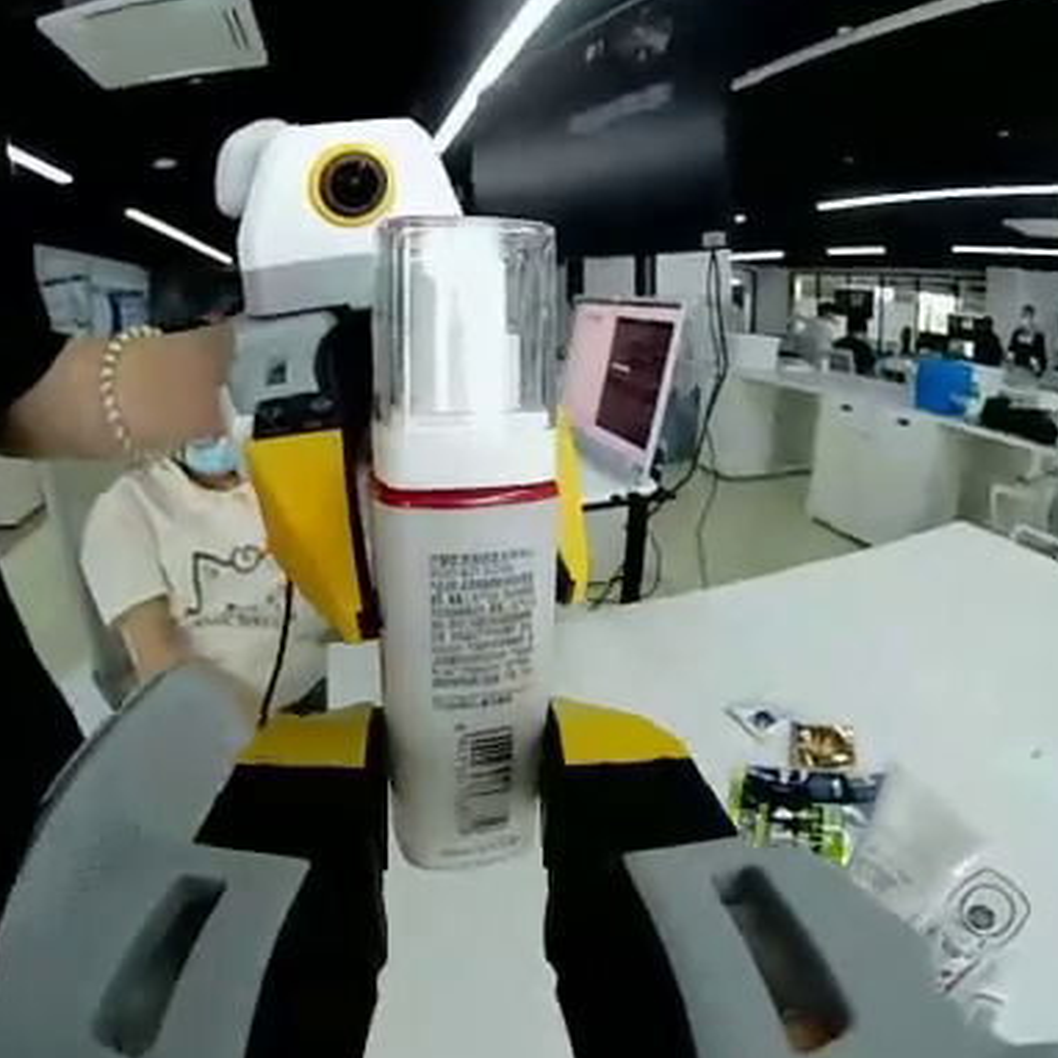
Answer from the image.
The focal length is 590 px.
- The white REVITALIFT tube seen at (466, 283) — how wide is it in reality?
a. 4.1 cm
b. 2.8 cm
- b. 2.8 cm
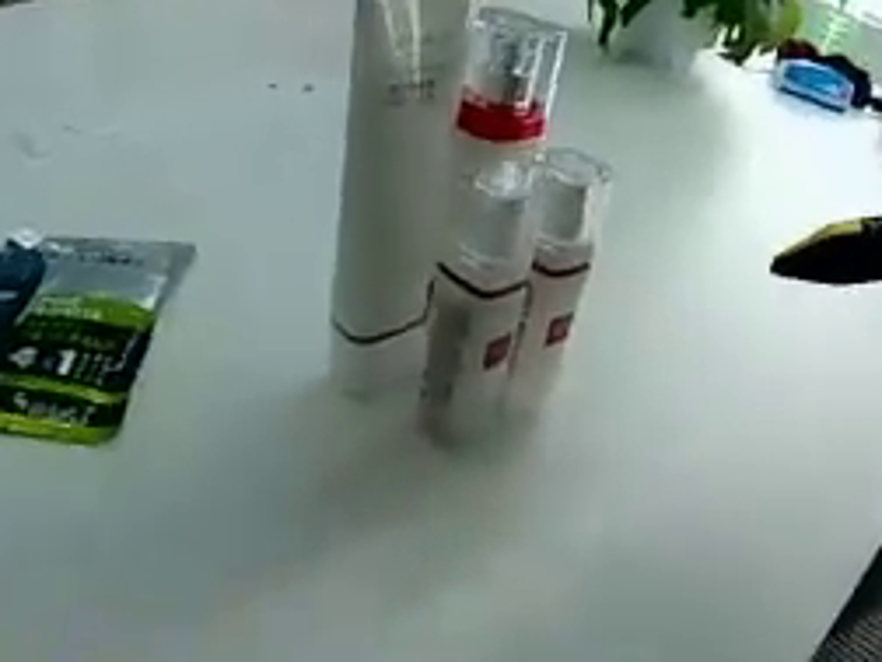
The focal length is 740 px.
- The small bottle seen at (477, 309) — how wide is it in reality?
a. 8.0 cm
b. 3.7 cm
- b. 3.7 cm
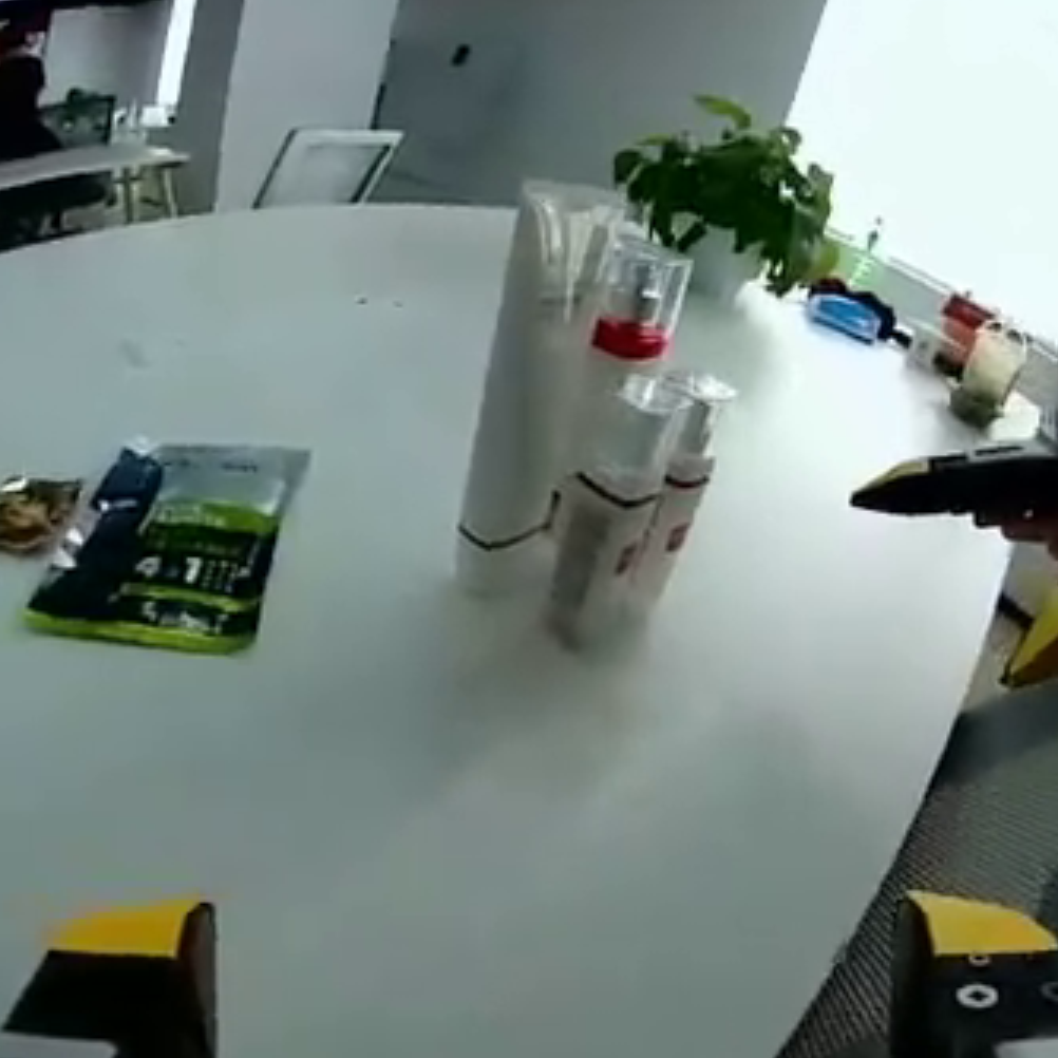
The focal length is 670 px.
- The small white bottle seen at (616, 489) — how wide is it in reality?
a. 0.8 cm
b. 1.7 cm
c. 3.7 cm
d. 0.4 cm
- c. 3.7 cm
